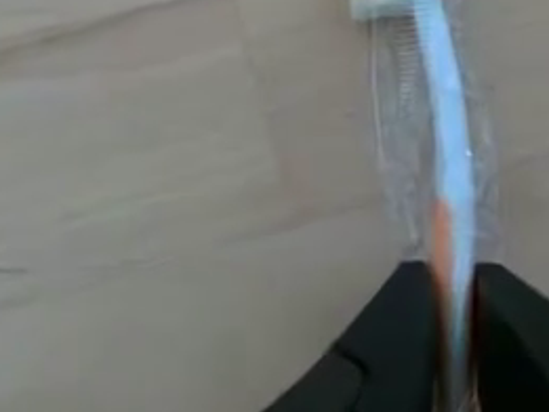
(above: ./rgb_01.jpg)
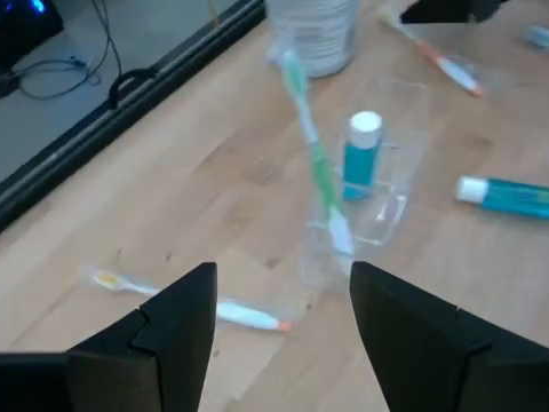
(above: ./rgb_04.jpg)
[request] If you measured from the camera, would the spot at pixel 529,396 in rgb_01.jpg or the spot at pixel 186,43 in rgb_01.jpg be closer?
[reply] Looking at the spot at pixel 529,396 in rgb_01.jpg and the spot at pixel 186,43 in rgb_01.jpg, the camera sits closer to the spot at pixel 529,396 in rgb_01.jpg.
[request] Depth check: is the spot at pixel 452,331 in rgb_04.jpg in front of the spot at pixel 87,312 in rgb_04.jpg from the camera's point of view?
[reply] Yes
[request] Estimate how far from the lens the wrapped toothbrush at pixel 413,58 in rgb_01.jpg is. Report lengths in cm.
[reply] The wrapped toothbrush at pixel 413,58 in rgb_01.jpg lies at roughly 10.1 cm from the camera.
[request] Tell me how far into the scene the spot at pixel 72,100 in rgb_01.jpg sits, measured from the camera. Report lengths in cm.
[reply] Along the camera's viewing axis, the spot at pixel 72,100 in rgb_01.jpg is 10.8 cm out.
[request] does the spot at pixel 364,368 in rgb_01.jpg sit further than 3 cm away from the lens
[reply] Yes
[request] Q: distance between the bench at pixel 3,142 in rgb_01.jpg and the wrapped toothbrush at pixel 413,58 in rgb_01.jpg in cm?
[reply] The bench at pixel 3,142 in rgb_01.jpg and the wrapped toothbrush at pixel 413,58 in rgb_01.jpg sit about 6.2 cm from each other.
